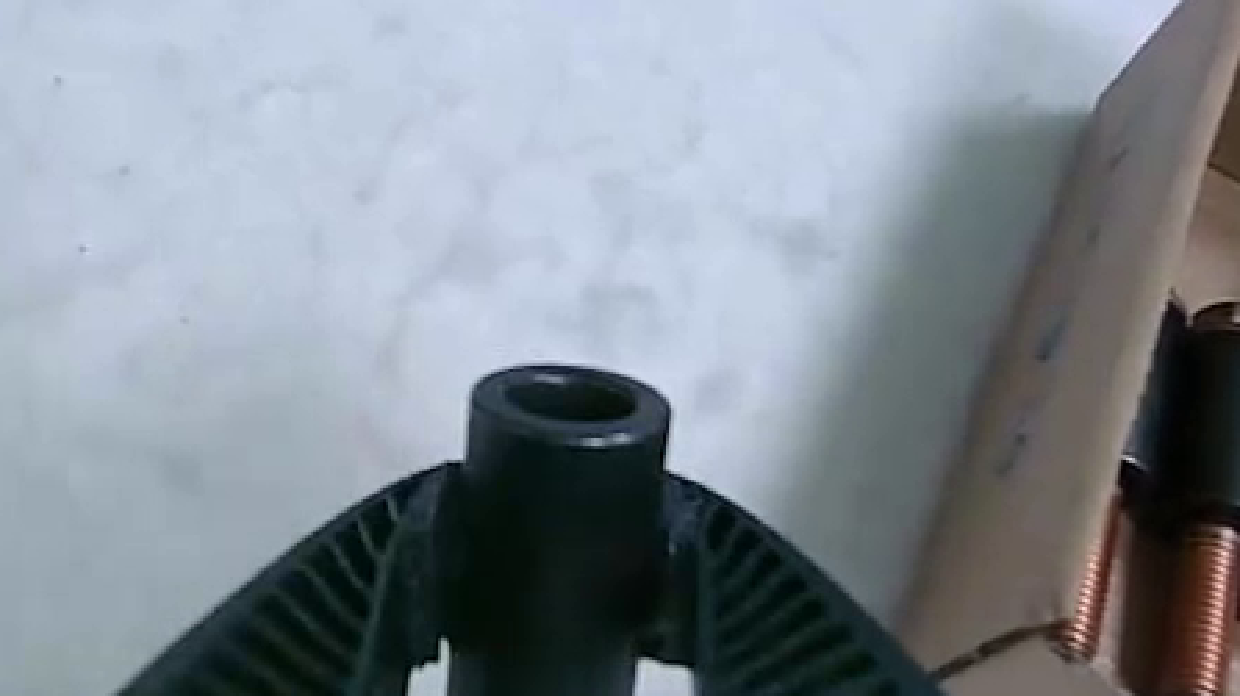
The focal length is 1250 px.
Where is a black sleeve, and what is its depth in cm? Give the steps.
Position in the image: (558, 564)
Opposite edges: (462, 562), (657, 584)
Size in pixels = sqrt((657 - 462)^2 + (584 - 562)^2) = 196 px
Physical size ≈ 2.0 cm
Depth = focal length * physical size / size in pixels = 1250 * 2.0 / 196 = 12.8 cm
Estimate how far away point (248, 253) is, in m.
0.207
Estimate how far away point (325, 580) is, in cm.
11.0
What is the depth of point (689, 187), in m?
0.235
